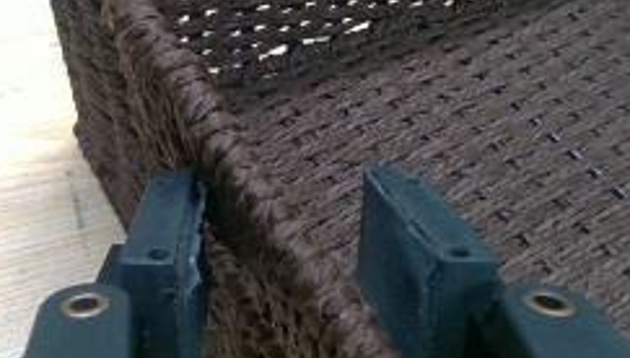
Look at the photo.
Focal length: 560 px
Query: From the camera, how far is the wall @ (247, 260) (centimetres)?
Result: 9.1
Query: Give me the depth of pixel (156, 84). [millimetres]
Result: 102
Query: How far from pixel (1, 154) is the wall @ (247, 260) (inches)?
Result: 6.9
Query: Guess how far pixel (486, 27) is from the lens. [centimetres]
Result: 30.5
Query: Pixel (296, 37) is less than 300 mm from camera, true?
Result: yes
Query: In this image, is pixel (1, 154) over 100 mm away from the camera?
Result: yes
